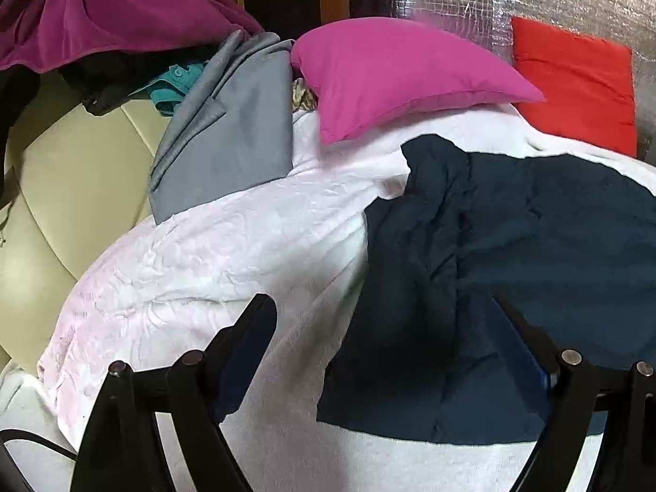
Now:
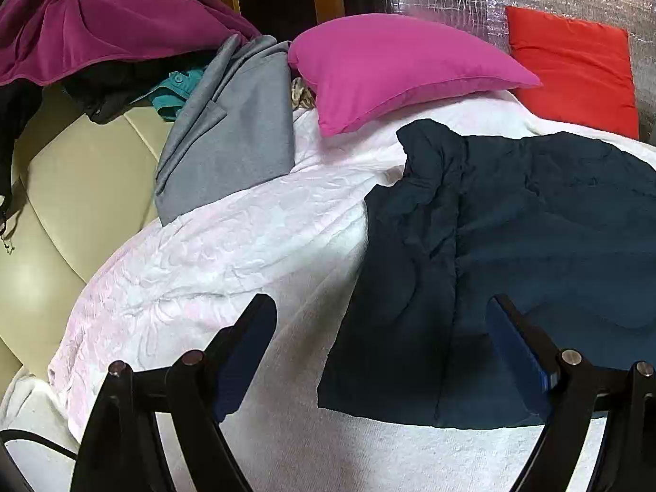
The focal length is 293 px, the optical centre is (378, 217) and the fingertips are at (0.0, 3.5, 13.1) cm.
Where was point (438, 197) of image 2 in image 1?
[440, 216]
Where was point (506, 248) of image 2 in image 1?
[506, 271]
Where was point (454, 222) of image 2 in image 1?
[455, 241]
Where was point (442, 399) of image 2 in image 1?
[441, 416]
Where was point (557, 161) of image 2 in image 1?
[559, 184]
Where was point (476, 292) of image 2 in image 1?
[476, 316]
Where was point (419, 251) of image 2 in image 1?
[420, 271]
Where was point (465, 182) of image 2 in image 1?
[468, 201]
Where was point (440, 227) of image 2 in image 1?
[442, 247]
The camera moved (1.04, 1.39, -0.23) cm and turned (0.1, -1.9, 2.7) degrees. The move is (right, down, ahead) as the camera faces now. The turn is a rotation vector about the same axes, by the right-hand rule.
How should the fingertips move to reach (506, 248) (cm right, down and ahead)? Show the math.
Same point in image 1: (506, 271)
Lens distortion: too large to triangulate
Estimated depth ≈ 19.8 cm
Right of the camera ≈ 9.3 cm
Down from the camera ≈ 2.3 cm
Offset = (right, down, depth) - fingertips = (9.3, 2.3, 19.8) - (0.0, 3.5, 13.1) = (9.3, -1.2, 6.7) cm
If I closed now, would that point be between the fingertips? no
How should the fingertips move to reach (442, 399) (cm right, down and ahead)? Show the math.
Same point in image 1: (441, 416)
Lens distortion: too large to triangulate
Estimated depth ≈ 14.7 cm
Right of the camera ≈ 3.8 cm
Down from the camera ≈ 10.9 cm
Offset = (right, down, depth) - fingertips = (3.8, 10.9, 14.7) - (0.0, 3.5, 13.1) = (3.8, 7.4, 1.6) cm
If I closed now, would that point be between the fingertips? no
